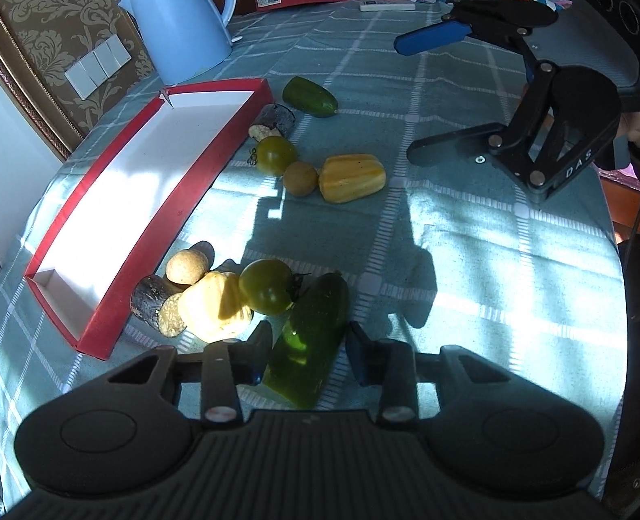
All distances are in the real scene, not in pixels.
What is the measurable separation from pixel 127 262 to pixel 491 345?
0.250m

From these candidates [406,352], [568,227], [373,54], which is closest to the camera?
[406,352]

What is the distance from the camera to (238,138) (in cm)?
27.0

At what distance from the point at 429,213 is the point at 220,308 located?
6.06 inches

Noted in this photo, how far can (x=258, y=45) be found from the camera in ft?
1.471

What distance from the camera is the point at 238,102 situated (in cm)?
32.1

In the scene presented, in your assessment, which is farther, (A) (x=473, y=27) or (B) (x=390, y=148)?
(B) (x=390, y=148)

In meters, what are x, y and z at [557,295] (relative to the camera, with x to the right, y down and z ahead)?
(0.160, 0.025, 0.156)

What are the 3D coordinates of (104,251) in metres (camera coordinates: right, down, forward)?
(-0.215, -0.007, 0.246)

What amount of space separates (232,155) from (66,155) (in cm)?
49.5

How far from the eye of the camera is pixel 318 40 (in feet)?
1.322

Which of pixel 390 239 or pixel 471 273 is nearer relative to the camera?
pixel 471 273

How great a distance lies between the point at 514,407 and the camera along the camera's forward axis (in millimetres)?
54

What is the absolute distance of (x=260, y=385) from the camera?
16.5cm

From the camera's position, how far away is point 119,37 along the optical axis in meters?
0.461

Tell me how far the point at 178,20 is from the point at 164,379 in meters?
0.550

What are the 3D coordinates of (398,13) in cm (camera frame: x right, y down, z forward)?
(16.8, -50.9, 45.5)

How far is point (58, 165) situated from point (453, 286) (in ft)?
2.412

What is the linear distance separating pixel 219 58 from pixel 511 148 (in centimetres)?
52.8

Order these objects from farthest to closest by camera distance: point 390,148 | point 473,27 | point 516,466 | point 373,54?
point 373,54 > point 390,148 > point 473,27 > point 516,466

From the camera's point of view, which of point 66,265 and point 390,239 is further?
point 66,265

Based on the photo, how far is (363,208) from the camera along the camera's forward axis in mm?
217

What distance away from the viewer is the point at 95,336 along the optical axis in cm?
17.1
